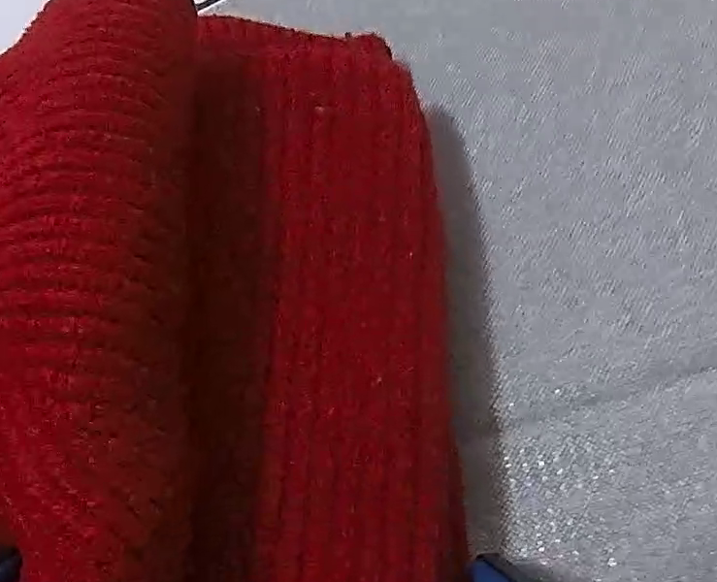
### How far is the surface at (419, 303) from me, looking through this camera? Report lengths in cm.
15.2 centimeters

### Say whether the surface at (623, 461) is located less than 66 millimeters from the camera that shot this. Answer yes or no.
No

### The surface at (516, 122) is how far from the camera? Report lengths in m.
0.202 meters

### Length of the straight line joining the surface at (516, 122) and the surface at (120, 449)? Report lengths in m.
0.144 meters

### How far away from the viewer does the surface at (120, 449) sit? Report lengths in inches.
4.4 inches

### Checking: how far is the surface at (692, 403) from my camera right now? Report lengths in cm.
15.4 centimeters

